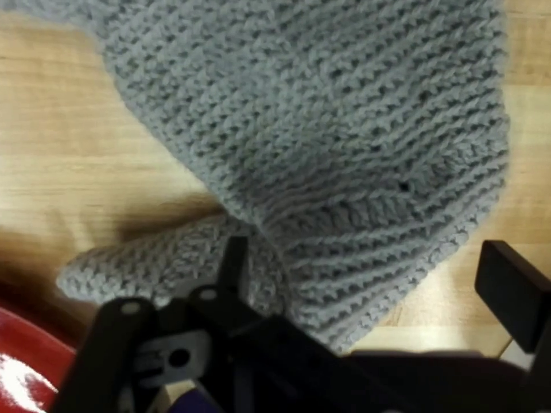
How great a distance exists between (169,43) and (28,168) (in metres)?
0.092

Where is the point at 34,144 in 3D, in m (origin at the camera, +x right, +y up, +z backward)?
(-0.104, 0.027, -0.185)

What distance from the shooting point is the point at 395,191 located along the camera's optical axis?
6.13 inches

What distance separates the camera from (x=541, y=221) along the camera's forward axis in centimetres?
20.3

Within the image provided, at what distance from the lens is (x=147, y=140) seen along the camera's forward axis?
0.185m

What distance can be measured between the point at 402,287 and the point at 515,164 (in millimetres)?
86

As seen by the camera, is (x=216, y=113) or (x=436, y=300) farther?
(x=436, y=300)

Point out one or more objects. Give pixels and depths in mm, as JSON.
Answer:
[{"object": "soft grey cloth", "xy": [315, 115], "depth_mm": 159}]

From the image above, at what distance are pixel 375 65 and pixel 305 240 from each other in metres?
0.067

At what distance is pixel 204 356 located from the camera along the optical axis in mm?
115

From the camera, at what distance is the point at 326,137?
6.35 inches

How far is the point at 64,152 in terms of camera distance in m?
0.187

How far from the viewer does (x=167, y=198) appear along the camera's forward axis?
0.646 feet

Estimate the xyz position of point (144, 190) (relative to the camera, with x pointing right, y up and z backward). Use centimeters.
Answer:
(-6.0, 0.8, -19.5)

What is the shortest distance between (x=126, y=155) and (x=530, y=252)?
0.202 m

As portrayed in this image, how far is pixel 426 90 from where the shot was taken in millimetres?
161

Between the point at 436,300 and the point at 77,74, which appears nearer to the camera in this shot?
the point at 77,74

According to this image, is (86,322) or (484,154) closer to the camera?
(484,154)
